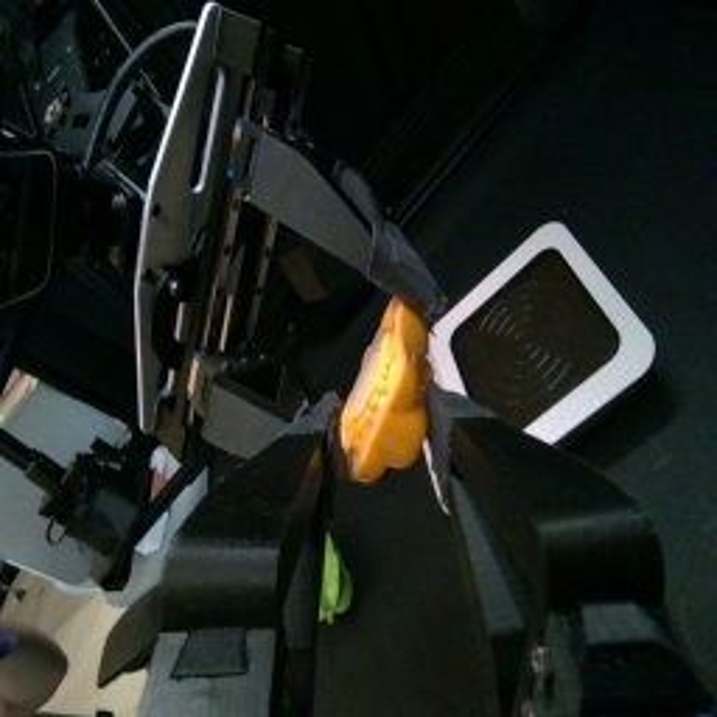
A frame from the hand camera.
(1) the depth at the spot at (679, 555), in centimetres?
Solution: 24.3
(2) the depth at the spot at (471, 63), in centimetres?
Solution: 67.4
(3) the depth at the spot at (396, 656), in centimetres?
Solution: 33.1
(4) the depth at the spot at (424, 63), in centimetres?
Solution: 67.9
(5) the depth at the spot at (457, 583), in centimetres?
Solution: 32.4
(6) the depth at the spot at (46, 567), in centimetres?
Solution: 152.7
